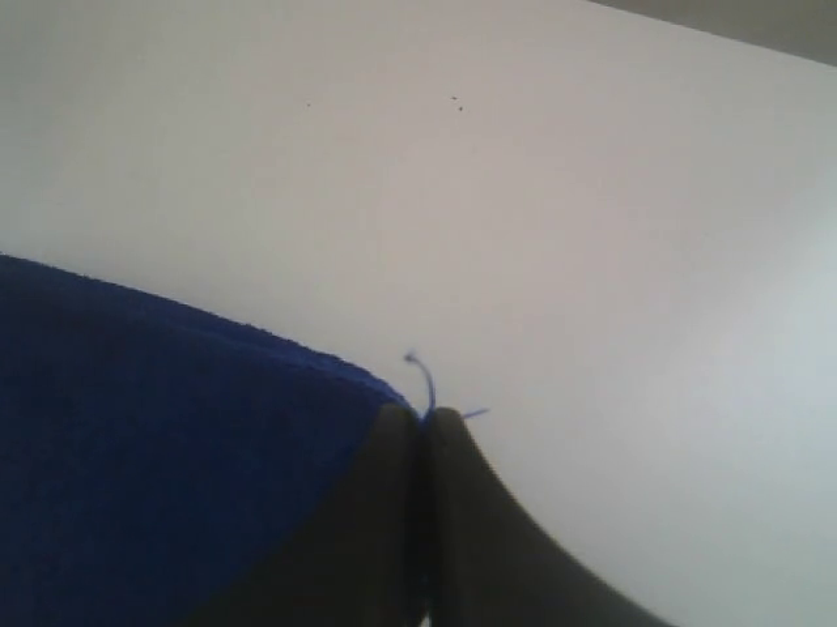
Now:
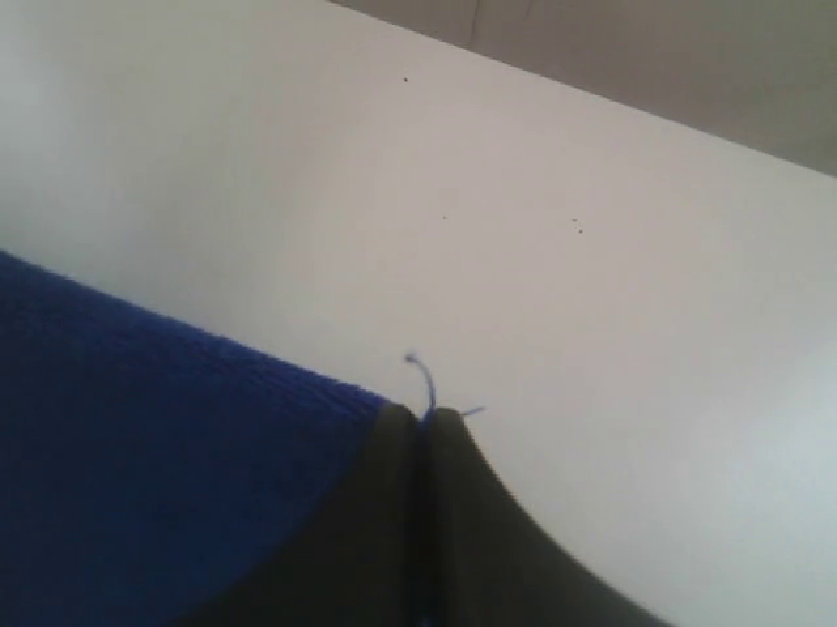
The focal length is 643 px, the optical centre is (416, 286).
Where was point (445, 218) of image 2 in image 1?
[311, 108]
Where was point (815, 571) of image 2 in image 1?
[723, 429]
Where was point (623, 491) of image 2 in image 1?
[513, 369]
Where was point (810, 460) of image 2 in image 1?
[712, 318]
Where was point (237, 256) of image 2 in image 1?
[68, 164]
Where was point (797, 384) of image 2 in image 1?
[696, 245]
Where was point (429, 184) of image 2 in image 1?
[292, 75]
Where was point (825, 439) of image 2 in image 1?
[728, 296]
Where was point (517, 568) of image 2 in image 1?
on the gripper
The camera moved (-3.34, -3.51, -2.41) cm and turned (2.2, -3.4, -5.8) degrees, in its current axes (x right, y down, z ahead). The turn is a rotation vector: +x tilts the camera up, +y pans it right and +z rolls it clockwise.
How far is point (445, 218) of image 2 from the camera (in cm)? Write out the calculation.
In image 1: (311, 108)
Lens distortion: small
Corrected for the turn = (311, 108) rotated by (-2.2, 3.4, 5.8) degrees = (368, 128)
Parallax in y = 128 − 218 = -90 px
Pixels from centre = 128 − 286 = -158 px
Depth = (focal length × move down − pixels from centre × move ahead) / parallax = (643 × (-3.51) − (-158) × (-2.41)) / (-90) = (-2256.93 − 380.78) / (-90) = -2637.71 / (-90) = 29.3 cm
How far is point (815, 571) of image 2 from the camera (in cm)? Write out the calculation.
In image 1: (723, 429)
Lens distortion: small
Corrected for the turn = (723, 429) rotated by (-2.2, 3.4, 5.8) degrees = (757, 494)
Parallax in y = 494 − 571 = -77 px
Pixels from centre = 494 − 286 = 208 px
Depth = (focal length × move down − pixels from centre × move ahead) / parallax = (643 × (-3.51) − 208 × (-2.41)) / (-77) = (-2256.93 − (-501.28)) / (-77) = -1755.65 / (-77) = 22.8 cm
